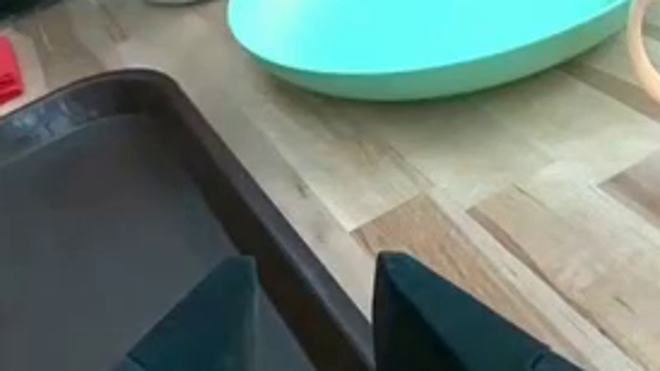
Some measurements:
Question: How far away does the spot at pixel (x=528, y=54) sit from the point where this was shot, in centimetres? Round it.
Answer: The depth is 35 centimeters.

Question: Please tell me the depth of the spot at pixel (x=162, y=107) as seen from the camera. (in centimetres) Round it.
Answer: 44 centimeters or so.

Question: how far away is the spot at pixel (x=102, y=3) from the camera in this shot
(in centimetres) Round it.
Answer: Roughly 63 centimeters from the viewpoint.

Question: dist the spot at pixel (x=102, y=3) to the spot at pixel (x=162, y=107), in centimetres? Round it.
Answer: Estimated: 24 centimeters.

Question: depth of the spot at pixel (x=374, y=90)
(in centimetres) Round it.
Answer: The spot at pixel (x=374, y=90) sits about 37 centimeters away.

Question: The spot at pixel (x=287, y=34) and the spot at pixel (x=620, y=292): which is further from the camera?
Answer: It would be the spot at pixel (x=287, y=34).

Question: In this picture, how far from the camera is the spot at pixel (x=131, y=220), in centimetres? Round it.
Answer: The camera is 38 centimeters from the spot at pixel (x=131, y=220).

Question: Give an estimate of the distance between the spot at pixel (x=620, y=292) and the spot at pixel (x=131, y=220). (in centimetres) Round it.
Answer: About 22 centimeters, straight-line.

